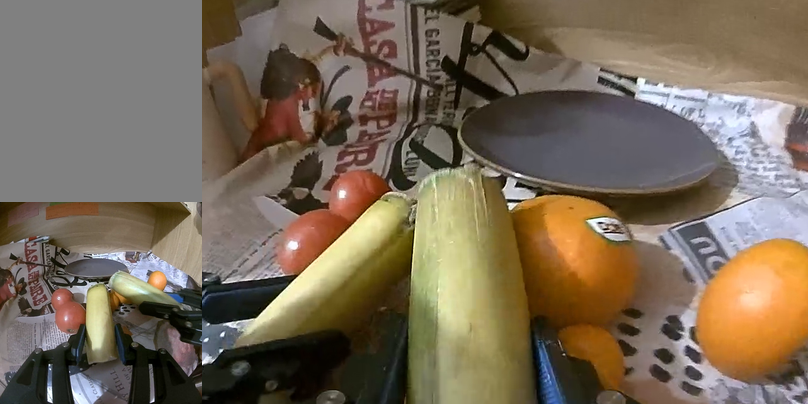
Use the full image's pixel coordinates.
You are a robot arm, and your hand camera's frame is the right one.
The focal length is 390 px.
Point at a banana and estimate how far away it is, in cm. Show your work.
Pixel: (339, 274)
Endpoints: (313, 261), (368, 317)
Size in the image = sqrt((368 - 313)^2 + (317 - 261)^2) = 78 px
Real size ≈ 3.3 cm
Depth = focal length * real size / size in the image = 390 * 3.3 / 78 = 16.5 cm
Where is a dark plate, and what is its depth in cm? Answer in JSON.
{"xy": [592, 143], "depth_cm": 28.7}
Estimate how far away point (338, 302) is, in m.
0.149
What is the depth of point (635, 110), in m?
0.316
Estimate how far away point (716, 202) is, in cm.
21.6
